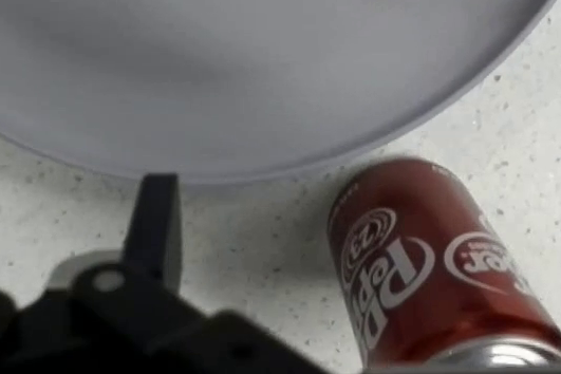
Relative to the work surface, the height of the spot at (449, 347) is 10.0 centimeters.
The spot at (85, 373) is 17.3 centimeters above the work surface.
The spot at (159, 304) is 17.2 centimeters above the work surface.
